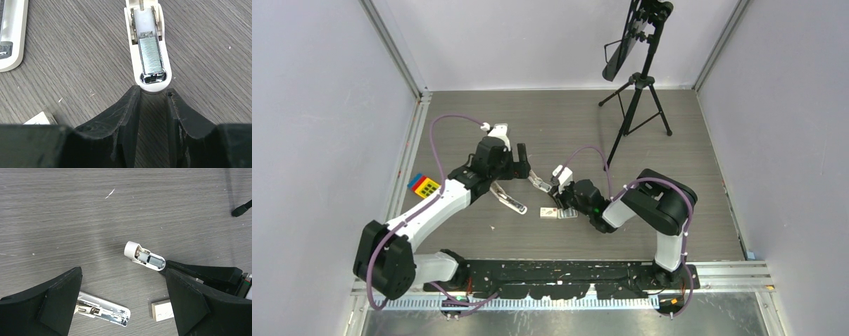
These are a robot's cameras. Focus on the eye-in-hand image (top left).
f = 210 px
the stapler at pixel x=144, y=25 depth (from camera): 14.9 cm
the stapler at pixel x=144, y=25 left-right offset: 0.6 cm left
